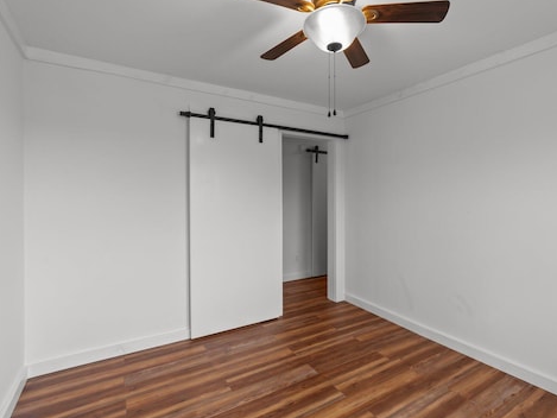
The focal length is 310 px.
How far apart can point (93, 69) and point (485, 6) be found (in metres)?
2.79

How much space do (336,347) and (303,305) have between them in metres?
1.08

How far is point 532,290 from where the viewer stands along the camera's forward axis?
212 cm

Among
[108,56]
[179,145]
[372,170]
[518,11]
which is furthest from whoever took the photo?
[372,170]

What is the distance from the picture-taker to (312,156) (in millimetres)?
5053

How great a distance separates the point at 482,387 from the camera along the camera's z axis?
210cm

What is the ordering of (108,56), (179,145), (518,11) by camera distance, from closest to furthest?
(518,11) < (108,56) < (179,145)

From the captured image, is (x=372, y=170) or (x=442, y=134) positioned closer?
(x=442, y=134)

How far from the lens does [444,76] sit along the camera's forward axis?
260 cm

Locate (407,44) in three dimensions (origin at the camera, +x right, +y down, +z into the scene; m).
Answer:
(0.93, -1.18, 2.12)

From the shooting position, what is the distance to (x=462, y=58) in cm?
232

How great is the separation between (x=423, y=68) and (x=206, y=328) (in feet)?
9.97

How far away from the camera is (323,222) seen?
17.1 ft

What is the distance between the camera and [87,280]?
2562mm

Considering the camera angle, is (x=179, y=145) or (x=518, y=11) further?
(x=179, y=145)

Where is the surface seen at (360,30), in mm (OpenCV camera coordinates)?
(393, -852, 1426)

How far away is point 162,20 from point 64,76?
1.05 metres

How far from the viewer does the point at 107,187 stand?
2.61 metres

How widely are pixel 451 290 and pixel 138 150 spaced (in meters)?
2.97

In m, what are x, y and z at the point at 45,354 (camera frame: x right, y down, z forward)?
(-1.72, 1.07, 2.45)

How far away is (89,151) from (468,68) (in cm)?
313

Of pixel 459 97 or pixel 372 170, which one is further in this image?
pixel 372 170

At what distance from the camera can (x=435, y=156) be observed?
2.75 meters
